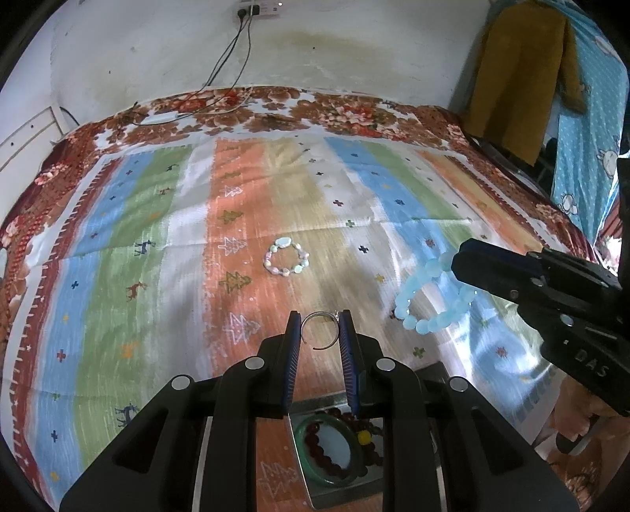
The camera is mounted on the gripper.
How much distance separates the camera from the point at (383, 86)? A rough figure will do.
0.91 metres

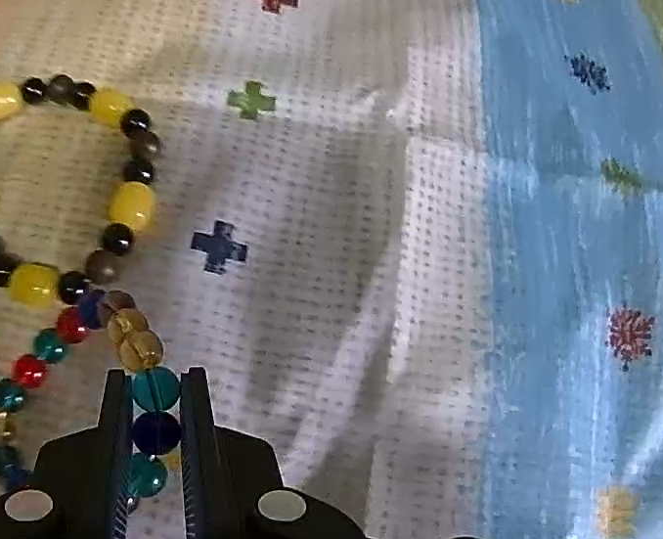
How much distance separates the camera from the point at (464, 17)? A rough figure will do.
0.23 metres

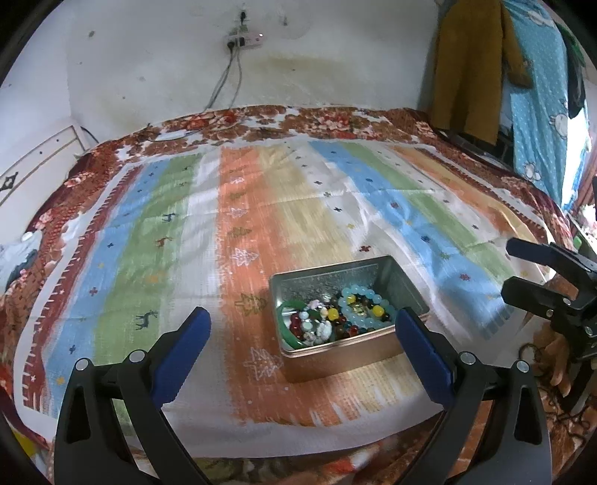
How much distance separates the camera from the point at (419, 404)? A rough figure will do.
0.17 metres

